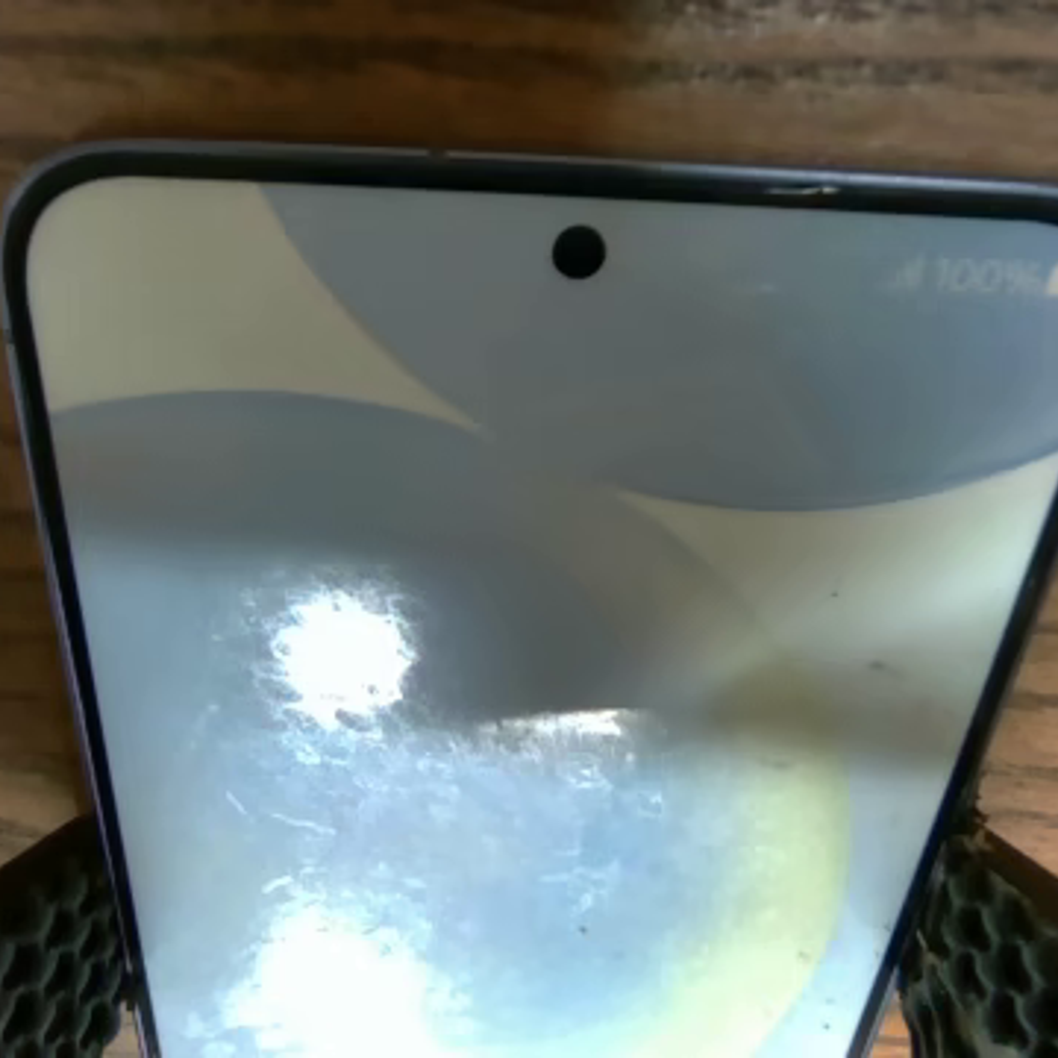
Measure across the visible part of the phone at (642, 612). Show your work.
True size ≈ 7.9 cm
Edge pixels: (56, 596), (1026, 623)
Size in the image = √((1026 - 56)² + (623 - 596)²) = 970 px
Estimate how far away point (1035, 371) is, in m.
0.067
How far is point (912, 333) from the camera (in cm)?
6.6
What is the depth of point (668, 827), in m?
0.085
